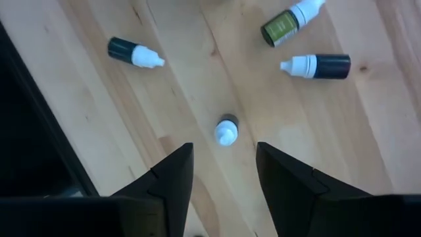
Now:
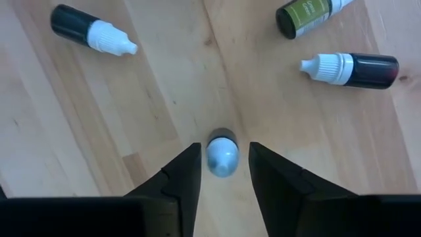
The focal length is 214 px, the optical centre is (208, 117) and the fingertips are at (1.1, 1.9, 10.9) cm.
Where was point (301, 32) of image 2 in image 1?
[278, 42]
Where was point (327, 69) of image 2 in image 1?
[298, 67]
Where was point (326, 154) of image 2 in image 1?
[306, 130]
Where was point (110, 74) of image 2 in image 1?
[147, 81]
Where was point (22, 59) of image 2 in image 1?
[87, 75]
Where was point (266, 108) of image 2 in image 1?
[259, 97]
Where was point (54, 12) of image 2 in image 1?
[109, 42]
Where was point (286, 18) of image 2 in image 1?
[266, 33]
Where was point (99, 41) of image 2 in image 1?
[139, 59]
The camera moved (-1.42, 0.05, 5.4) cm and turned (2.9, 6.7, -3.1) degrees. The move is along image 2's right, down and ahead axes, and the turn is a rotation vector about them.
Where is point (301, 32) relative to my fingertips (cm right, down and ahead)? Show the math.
Same point in image 1: (278, 42)
Lens distortion: small
Without the rotation = (278, 42) rotated by (-2.9, -6.7, 3.1) degrees = (254, 59)
Disparity in x = 254 - 301 = -47 px
Pixels from centre = 254 - 208 = 46 px
Depth = (focal length * move right - pixels from centre * move ahead) / disparity = (214 * (-1.42) - 46 * 5.4) / (-47) = (-303.88 - 248.4) / (-47) = -552.28 / (-47) = 11.8 cm
Right of the camera = (x - centre x) * depth / focal length = (301 - 208) * 11.8 / 214 = 5.1 cm
Down from the camera = (y - centre y) * depth / focal length = (32 - 117) * 11.8 / 214 = -4.7 cm
From the fingertips = (right, down, depth) - fingertips = (5.1, -4.7, 11.8) - (1.1, 1.9, 10.9) = (4.0, -6.6, 0.9) cm
Between the fingers? no
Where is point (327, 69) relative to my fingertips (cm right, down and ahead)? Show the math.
Same point in image 1: (298, 67)
Lens distortion: small
Without the rotation = (298, 67) rotated by (-2.9, -6.7, 3.1) degrees = (271, 84)
Disparity in x = 271 - 327 = -56 px
Pixels from centre = 271 - 208 = 63 px
Depth = (focal length * move right - pixels from centre * move ahead) / disparity = (214 * (-1.42) - 63 * 5.4) / (-56) = (-303.88 - 340.2) / (-56) = -644.08 / (-56) = 11.5 cm
Right of the camera = (x - centre x) * depth / focal length = (327 - 208) * 11.5 / 214 = 6.4 cm
Down from the camera = (y - centre y) * depth / focal length = (69 - 117) * 11.5 / 214 = -2.6 cm
From the fingertips = (right, down, depth) - fingertips = (6.4, -2.6, 11.5) - (1.1, 1.9, 10.9) = (5.3, -4.5, 0.6) cm
Between the fingers? no
